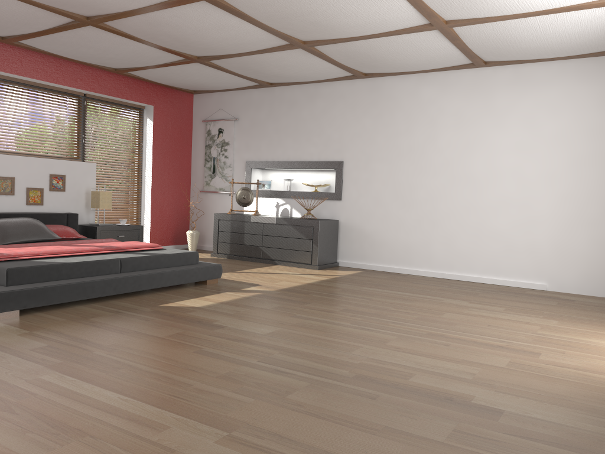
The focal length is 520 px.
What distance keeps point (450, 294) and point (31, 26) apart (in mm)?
4698

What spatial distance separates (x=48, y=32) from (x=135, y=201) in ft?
9.69

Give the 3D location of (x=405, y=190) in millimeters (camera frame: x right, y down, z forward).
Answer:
(1255, -442, 6379)

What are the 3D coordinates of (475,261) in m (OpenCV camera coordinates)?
(1.96, 0.39, 5.95)

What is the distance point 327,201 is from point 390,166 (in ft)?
3.21

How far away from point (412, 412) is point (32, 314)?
2686 mm

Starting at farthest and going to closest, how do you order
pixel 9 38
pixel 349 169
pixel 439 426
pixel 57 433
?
pixel 349 169
pixel 9 38
pixel 439 426
pixel 57 433

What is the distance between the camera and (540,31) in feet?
14.3

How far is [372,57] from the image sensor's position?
5.34 meters

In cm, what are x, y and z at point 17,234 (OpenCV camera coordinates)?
(-274, 8, 503)

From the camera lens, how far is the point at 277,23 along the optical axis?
14.7ft

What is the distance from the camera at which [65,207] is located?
635cm

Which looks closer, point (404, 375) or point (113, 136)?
point (404, 375)

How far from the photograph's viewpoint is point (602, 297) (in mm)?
5294

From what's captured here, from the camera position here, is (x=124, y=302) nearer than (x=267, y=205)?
Yes

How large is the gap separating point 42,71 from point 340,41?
358cm

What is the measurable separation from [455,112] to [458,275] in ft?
6.19

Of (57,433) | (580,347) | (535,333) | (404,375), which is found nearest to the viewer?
(57,433)

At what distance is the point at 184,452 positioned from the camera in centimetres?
174

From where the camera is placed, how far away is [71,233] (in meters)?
5.60

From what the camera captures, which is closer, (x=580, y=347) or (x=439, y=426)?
(x=439, y=426)

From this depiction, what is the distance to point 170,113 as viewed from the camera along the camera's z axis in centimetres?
781

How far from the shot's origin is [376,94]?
656 cm
